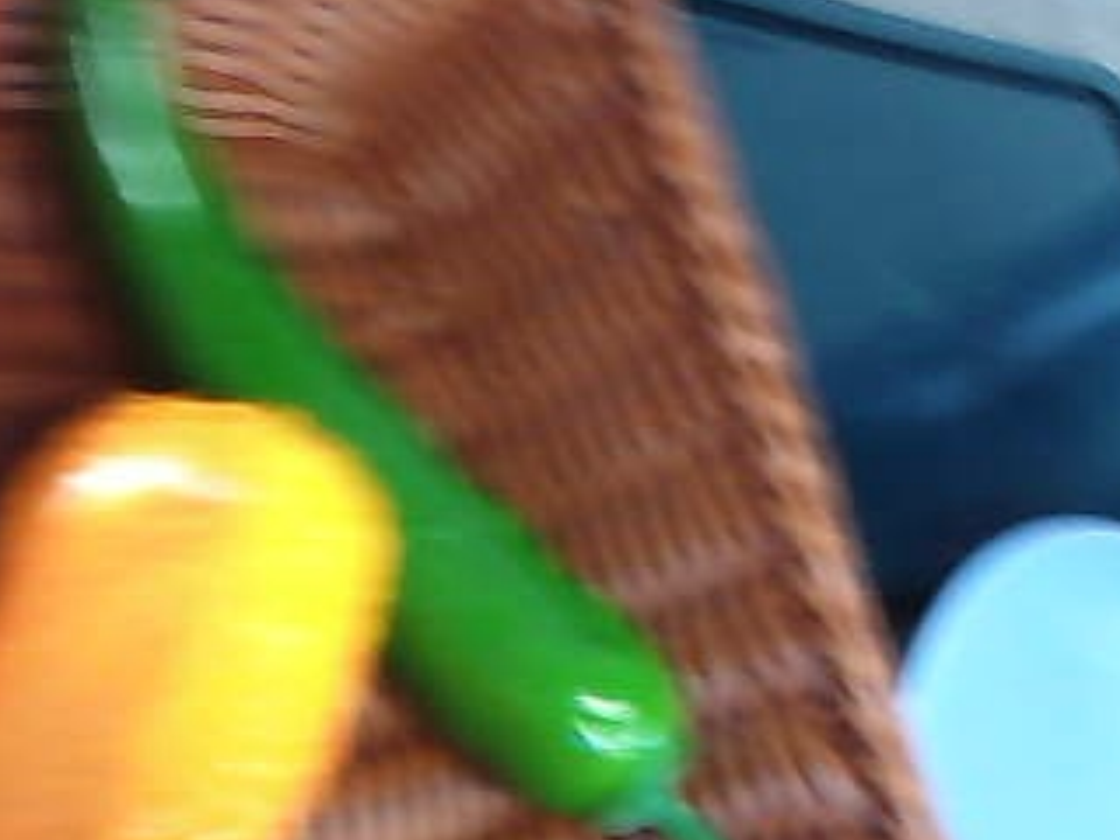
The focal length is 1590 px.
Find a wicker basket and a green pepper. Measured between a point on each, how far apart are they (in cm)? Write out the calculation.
Wicker basket: pixel (439, 78), depth ~ 28.9 cm
Green pepper: pixel (530, 666), depth ~ 24.1 cm
Offset across the image ~ 10.7 cm
Depth offset = 28.9 - 24.1 = 4.8 cm
Straight-line distance = sqrt(offset across the image**2 + depth offset**2) = sqrt(10.7**2 + 4.8**2) = 11.7 cm
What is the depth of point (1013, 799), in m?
0.370
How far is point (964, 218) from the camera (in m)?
0.438
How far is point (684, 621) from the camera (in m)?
0.269
